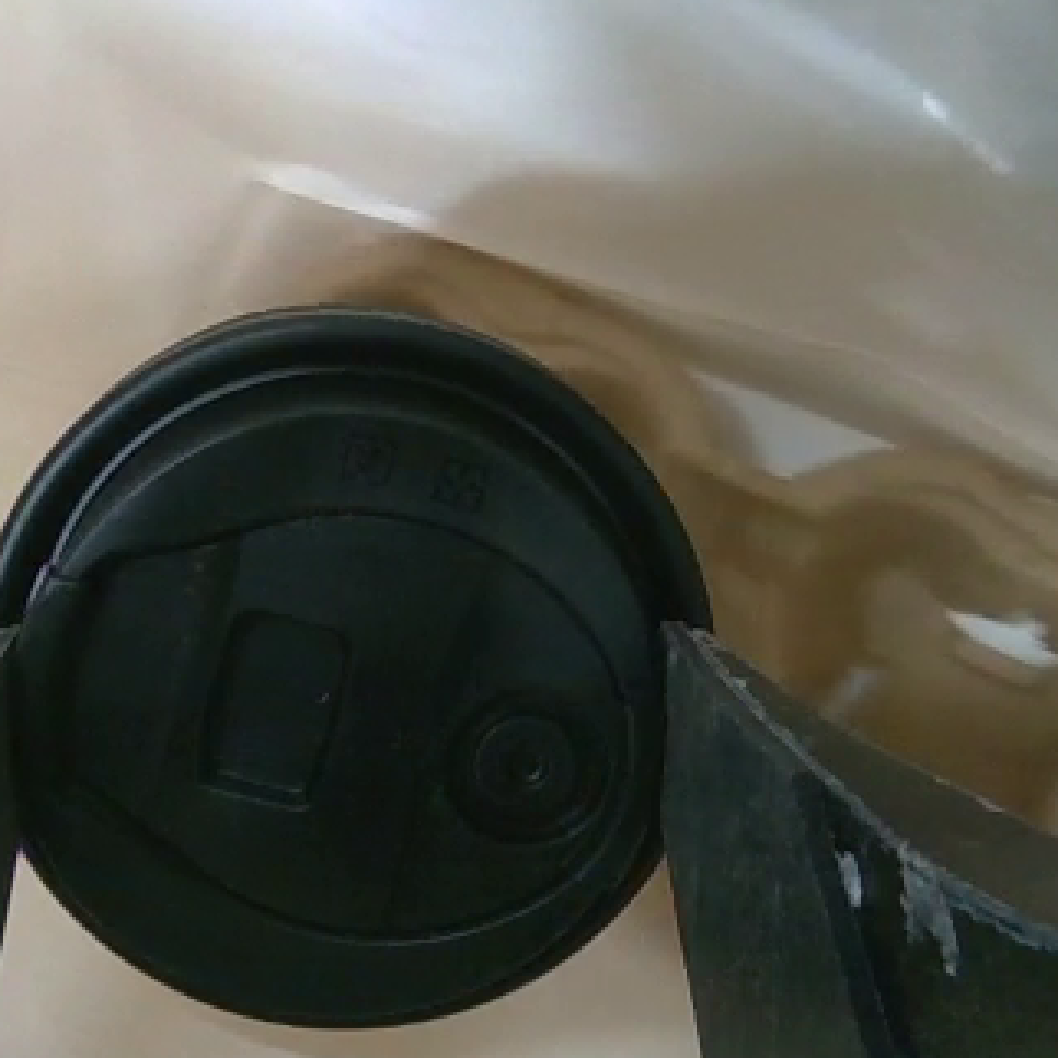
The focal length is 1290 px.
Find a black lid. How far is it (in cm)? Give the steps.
Position in the image: (340, 579)
Edges: (259, 1013), (406, 318)
Size in the image = √((406 − 259)² + (1013 − 318)²) = 710 px
True size ≈ 7.9 cm
Depth = focal length × true size / size in the image = 1290 × 7.9 / 710 = 14.4 cm
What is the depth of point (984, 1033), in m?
0.071
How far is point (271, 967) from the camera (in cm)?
14.3
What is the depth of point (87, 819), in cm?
14.0
